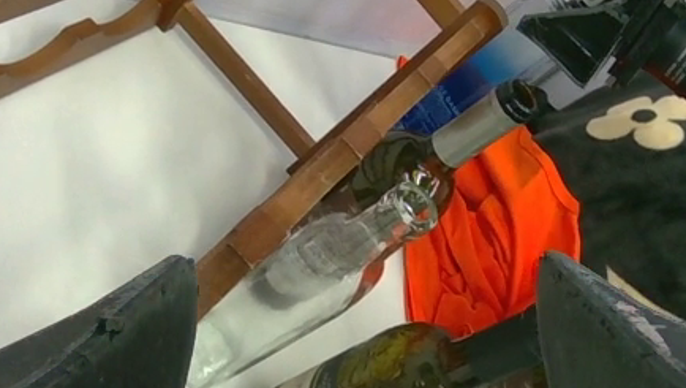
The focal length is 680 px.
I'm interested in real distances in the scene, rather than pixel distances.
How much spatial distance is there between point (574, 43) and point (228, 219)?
1.071 feet

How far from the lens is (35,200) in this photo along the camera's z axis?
51.0 centimetres

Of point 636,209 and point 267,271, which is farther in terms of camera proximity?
point 636,209

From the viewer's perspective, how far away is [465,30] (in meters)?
0.481

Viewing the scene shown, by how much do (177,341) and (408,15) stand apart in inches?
29.37

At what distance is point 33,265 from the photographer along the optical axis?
489 mm

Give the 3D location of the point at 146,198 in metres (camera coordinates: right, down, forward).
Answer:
(-0.160, 0.004, 0.567)

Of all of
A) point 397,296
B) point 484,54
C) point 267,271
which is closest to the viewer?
point 267,271

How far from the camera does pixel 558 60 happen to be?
549 mm

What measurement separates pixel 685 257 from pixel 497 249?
0.184 metres

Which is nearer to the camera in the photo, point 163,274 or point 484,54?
point 163,274

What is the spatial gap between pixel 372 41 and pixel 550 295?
74.8cm

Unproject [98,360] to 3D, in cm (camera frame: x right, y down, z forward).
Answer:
(-3.3, 2.2, 9.4)

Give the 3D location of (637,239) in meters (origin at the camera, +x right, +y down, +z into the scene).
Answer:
(0.301, 0.047, 0.684)

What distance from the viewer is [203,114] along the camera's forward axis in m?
0.642

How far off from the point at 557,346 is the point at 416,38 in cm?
78.3

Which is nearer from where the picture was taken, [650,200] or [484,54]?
[484,54]

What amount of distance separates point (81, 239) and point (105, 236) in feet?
0.060

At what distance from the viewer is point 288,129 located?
2.130ft

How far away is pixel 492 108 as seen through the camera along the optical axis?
16.27 inches

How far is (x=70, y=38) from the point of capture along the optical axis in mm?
550

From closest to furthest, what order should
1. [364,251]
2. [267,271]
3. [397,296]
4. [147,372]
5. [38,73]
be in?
[147,372] → [364,251] → [267,271] → [38,73] → [397,296]

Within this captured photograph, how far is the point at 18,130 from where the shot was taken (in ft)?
1.726
